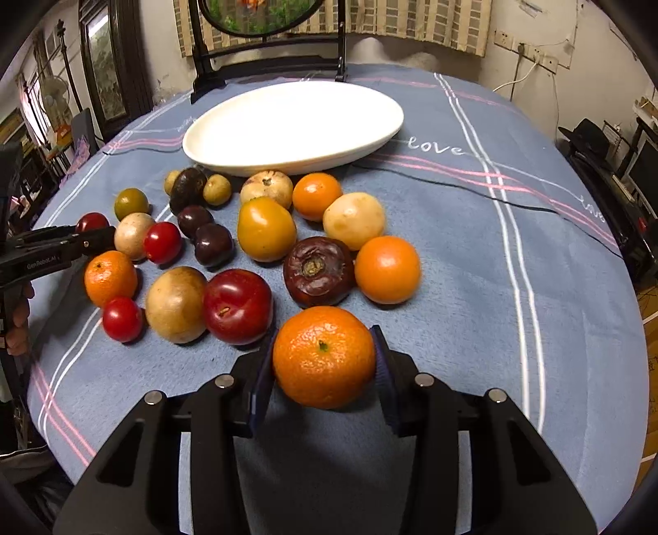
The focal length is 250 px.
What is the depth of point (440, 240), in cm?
17.0
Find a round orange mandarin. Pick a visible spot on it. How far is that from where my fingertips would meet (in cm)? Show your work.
Where the fingertips would meet: pixel (328, 338), depth ≈ 12.9 cm
Round orange mandarin: pixel (324, 357), depth ≈ 9.2 cm
Ahead = object depth - fingertip depth = 9.2 - 12.9 = -3.7 cm
Right of the fingertips ≈ -0.2 cm
Down from the fingertips ≈ -0.3 cm
Total distance = sqrt(ahead^2 + right^2 + down^2) = sqrt((-3.7)^2 + (-0.2)^2 + (-0.3)^2) = 3.7 cm
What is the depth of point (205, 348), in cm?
13.0
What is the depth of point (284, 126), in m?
0.277
